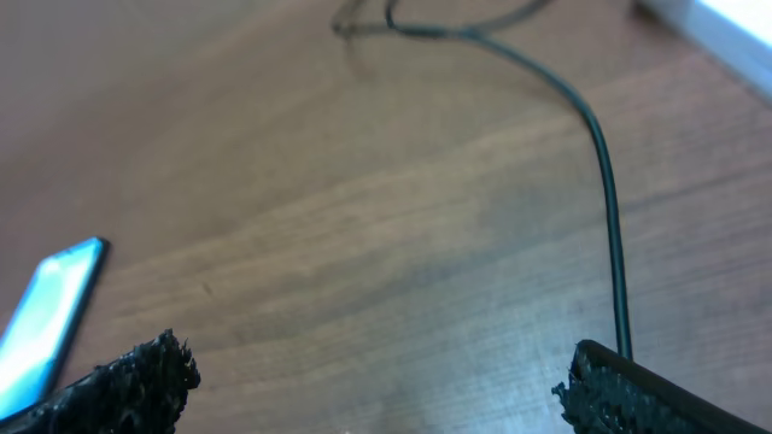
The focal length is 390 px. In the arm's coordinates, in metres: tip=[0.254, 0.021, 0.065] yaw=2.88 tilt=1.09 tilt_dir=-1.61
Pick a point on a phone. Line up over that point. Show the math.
Phone: pixel (39, 335)
Where the gripper would land: (457, 410)
Gap right in the image ≈ -0.300 m
Gap up in the image ≈ 0.061 m
Image right, in the arm's axes = (cos(yaw), sin(yaw)) = (cos(2.88), sin(2.88)) = (-0.966, 0.259)
Image up, in the arm's axes = (-sin(yaw), cos(yaw)) = (-0.259, -0.966)
Move = gap right · image right + gap up · image up = -0.300 · (-0.966, 0.259) + 0.061 · (-0.259, -0.966) = (0.274, -0.137) m
Target = tip + move = (0.254, 0.021) + (0.274, -0.137) = (0.528, -0.116) m
Length of the move = √(0.274² + (-0.137)²) = 0.306 m
Already lined up (within 0.02 m)? 0.306 ≥ 0.02, so no
